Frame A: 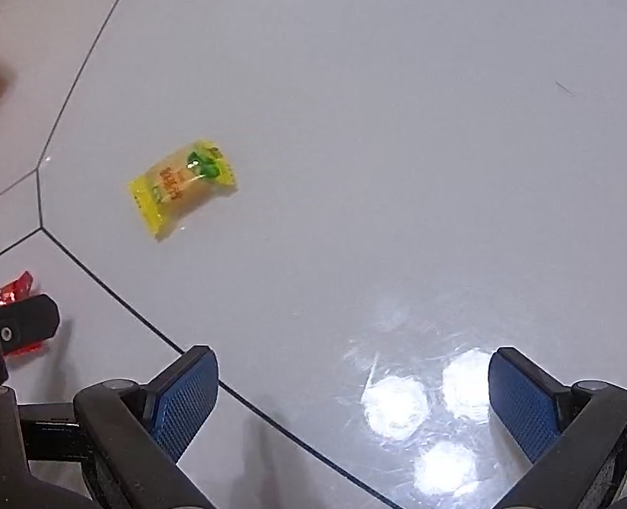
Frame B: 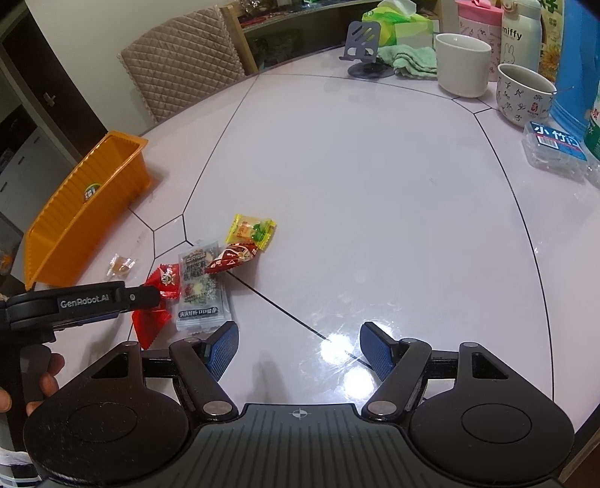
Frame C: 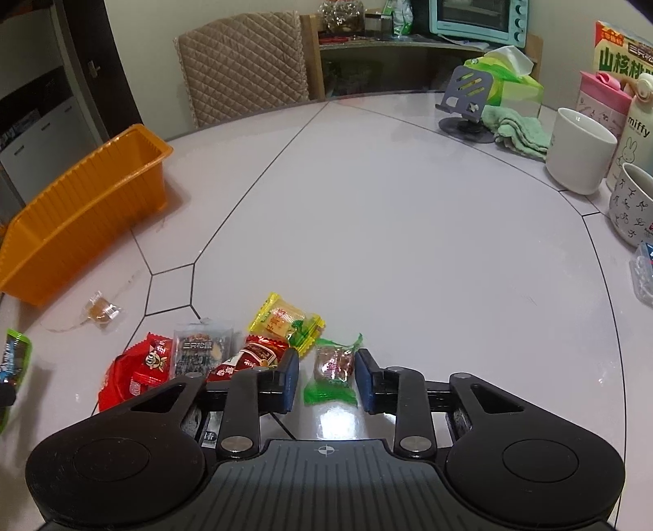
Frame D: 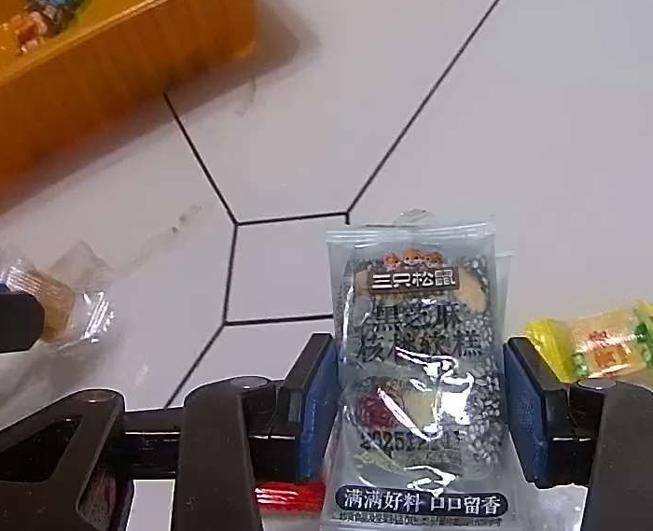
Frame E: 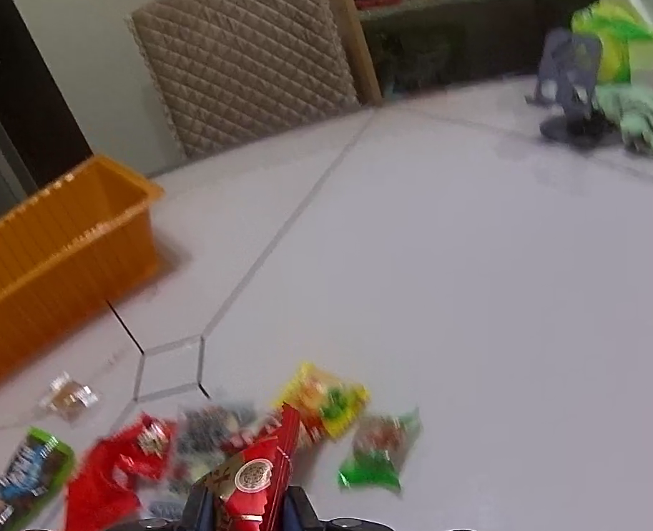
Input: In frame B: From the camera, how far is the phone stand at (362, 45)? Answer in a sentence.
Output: Its depth is about 34.4 cm.
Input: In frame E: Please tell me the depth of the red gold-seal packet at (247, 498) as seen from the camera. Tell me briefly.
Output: Approximately 12.2 cm.
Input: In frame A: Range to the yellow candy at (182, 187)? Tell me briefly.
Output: 24.1 cm.
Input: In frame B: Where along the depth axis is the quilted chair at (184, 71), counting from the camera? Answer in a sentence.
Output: The quilted chair at (184, 71) sits about 85.0 cm away.
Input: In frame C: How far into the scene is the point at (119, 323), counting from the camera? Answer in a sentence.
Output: The point at (119, 323) sits about 21.6 cm away.
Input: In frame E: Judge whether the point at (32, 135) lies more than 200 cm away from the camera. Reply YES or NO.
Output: YES
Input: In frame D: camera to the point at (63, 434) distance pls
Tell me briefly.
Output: Roughly 8.8 cm.
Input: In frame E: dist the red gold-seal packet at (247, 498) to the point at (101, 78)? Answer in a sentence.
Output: My estimate is 145.1 cm.
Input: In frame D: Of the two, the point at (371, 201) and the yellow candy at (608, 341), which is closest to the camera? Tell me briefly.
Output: Closer: the yellow candy at (608, 341)
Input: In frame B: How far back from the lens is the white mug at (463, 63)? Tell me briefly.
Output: Roughly 25.6 cm.
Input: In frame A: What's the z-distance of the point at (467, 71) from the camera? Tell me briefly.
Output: About 24.3 cm.
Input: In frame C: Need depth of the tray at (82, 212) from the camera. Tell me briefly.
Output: Around 21.9 cm.
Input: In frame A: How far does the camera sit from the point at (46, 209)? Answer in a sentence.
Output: The point at (46, 209) sits about 28.0 cm away.
